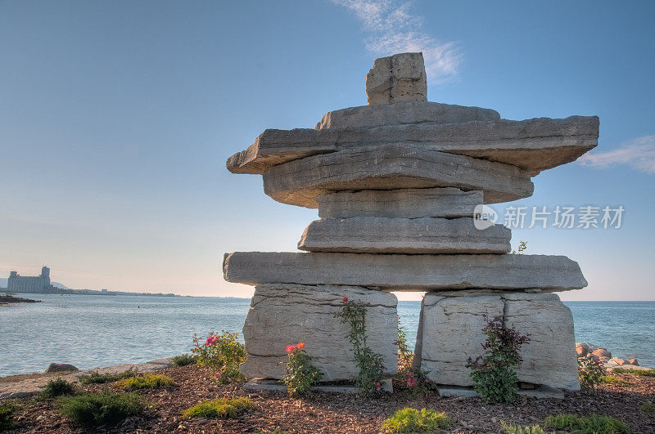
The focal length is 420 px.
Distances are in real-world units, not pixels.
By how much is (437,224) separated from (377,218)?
0.95 meters

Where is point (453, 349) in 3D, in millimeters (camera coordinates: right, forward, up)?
(1925, 6453, -2019)

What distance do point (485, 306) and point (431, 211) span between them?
1697mm

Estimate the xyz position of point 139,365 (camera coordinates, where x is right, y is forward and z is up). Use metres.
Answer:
(-3.98, 8.97, -3.15)

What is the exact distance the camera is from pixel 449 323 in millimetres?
6523

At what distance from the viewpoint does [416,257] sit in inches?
268

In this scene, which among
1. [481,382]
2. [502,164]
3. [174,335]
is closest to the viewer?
[481,382]

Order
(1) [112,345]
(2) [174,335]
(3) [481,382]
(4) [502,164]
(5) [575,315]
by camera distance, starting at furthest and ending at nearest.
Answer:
(5) [575,315] → (2) [174,335] → (1) [112,345] → (4) [502,164] → (3) [481,382]

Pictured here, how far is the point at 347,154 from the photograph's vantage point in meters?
7.02

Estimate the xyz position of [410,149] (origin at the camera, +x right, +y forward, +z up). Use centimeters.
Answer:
(130, 665, 105)

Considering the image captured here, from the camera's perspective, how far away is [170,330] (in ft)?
102

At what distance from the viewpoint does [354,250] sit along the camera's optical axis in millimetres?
6793

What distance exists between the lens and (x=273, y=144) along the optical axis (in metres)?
7.29

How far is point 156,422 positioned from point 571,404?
216 inches

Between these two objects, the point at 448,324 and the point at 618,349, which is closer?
the point at 448,324

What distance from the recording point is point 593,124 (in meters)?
6.47

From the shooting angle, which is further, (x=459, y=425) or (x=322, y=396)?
(x=322, y=396)

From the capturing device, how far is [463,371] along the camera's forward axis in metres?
6.39

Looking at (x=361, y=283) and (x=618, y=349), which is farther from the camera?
(x=618, y=349)

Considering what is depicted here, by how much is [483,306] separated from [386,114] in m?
3.61

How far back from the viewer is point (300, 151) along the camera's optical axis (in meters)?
7.27

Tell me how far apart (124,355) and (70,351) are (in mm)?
3715

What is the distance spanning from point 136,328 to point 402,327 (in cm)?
3015
